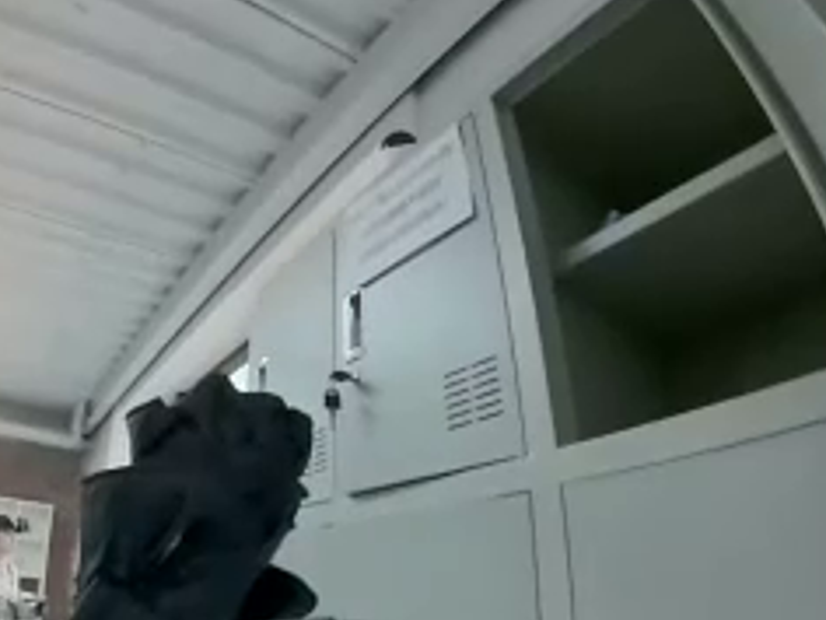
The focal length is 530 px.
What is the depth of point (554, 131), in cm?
60.2
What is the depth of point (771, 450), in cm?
28.1
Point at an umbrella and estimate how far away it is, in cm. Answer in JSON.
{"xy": [183, 492], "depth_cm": 22.4}
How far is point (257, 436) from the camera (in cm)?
25.8
